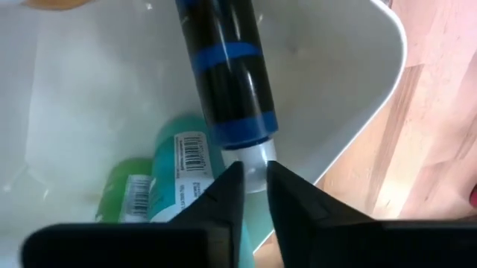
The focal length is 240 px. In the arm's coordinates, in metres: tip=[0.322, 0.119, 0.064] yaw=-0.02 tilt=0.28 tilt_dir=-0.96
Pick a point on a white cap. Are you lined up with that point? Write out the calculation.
White cap: pixel (256, 155)
Going straight down, the gripper lands at: (260, 172)
Offset right in the picture ≈ -0.002 m
Offset up in the picture ≈ 0.008 m
Picture right, in the arm's axes = (cos(yaw), sin(yaw)) = (cos(-0.02), sin(-0.02)) = (1.000, -0.020)
Picture up, in the arm's axes = (-sin(yaw), cos(yaw)) = (0.020, 1.000)
Move = offset right × picture right + offset up × picture up = -0.002 × (1.000, -0.020) + 0.008 × (0.020, 1.000) = (-0.002, 0.008) m
New position = tip + move = (0.322, 0.119) + (-0.002, 0.008) = (0.320, 0.127) m
Length of the move = √((-0.002)² + 0.008²) = 0.008 m
Lined up (within 0.02 m)? 0.008 < 0.02, so yes
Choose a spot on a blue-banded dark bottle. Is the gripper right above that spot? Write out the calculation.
Blue-banded dark bottle: pixel (218, 21)
Going straight down, the gripper lands at: (260, 172)
Offset right in the picture ≈ -0.014 m
Offset up in the picture ≈ 0.059 m
Picture right, in the arm's axes = (cos(yaw), sin(yaw)) = (cos(-0.02), sin(-0.02)) = (1.000, -0.020)
Picture up, in the arm's axes = (-sin(yaw), cos(yaw)) = (0.020, 1.000)
Move = offset right × picture right + offset up × picture up = -0.014 × (1.000, -0.020) + 0.059 × (0.020, 1.000) = (-0.013, 0.059) m
New position = tip + move = (0.322, 0.119) + (-0.013, 0.059) = (0.309, 0.178) m
Length of the move = √((-0.013)² + 0.059²) = 0.060 m
Lined up (within 0.02 m)? 0.060 ≥ 0.02, so no
